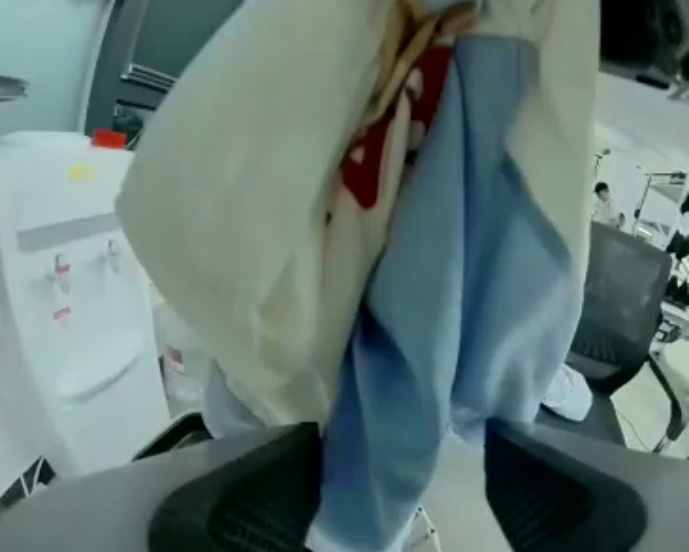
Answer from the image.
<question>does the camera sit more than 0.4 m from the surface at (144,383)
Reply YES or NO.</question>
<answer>YES.</answer>
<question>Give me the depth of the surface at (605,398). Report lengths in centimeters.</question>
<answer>61.7</answer>
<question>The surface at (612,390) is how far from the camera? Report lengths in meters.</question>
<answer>0.622</answer>
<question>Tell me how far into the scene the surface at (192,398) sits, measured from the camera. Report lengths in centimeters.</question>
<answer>92.9</answer>
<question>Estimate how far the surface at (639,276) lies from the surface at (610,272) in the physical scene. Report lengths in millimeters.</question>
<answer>98</answer>
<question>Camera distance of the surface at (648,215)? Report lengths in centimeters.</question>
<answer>198.4</answer>
